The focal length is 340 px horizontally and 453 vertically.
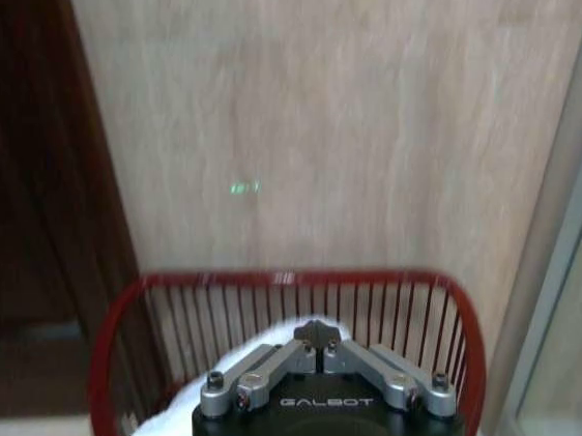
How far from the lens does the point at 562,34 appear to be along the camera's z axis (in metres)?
0.32

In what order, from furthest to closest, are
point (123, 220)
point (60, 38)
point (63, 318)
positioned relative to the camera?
point (63, 318) → point (123, 220) → point (60, 38)

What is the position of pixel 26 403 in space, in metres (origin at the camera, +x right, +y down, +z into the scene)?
(-0.556, 0.292, 0.708)

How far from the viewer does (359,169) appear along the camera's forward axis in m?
0.38

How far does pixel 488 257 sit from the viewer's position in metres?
0.41

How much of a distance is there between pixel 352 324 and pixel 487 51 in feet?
0.90

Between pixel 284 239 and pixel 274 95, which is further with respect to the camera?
pixel 284 239

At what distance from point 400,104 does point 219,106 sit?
0.622ft

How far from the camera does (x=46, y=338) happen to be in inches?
24.96

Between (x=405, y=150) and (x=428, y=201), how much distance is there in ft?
0.19

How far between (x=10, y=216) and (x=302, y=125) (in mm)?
495

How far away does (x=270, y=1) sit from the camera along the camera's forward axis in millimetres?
319

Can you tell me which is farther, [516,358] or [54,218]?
[54,218]

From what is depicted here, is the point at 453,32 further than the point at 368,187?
No

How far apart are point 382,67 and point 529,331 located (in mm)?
307

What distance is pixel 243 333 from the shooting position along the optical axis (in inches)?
18.23

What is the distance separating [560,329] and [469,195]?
158 mm

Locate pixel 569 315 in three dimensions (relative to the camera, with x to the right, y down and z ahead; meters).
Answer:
(0.312, 0.082, 0.367)

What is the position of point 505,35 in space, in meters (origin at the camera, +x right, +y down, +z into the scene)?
(0.208, -0.132, 0.321)

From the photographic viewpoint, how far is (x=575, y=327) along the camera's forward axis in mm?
362

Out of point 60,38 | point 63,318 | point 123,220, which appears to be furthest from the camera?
point 63,318

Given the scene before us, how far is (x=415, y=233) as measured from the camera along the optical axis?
0.40 m

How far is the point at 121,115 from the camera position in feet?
1.20
